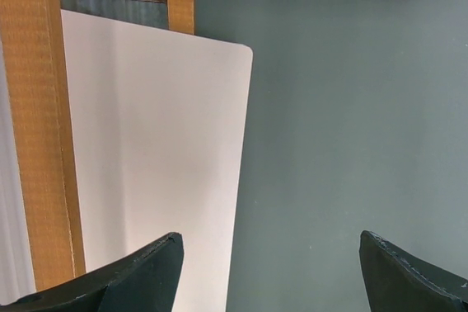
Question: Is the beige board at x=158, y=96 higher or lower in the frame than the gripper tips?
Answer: The beige board at x=158, y=96 is higher in the frame.

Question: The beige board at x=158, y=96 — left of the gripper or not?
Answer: yes

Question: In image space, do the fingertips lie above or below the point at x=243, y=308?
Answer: The fingertips appear above the point at x=243, y=308 in the shot.

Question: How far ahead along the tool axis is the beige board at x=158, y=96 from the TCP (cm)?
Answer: Something like 13 cm.

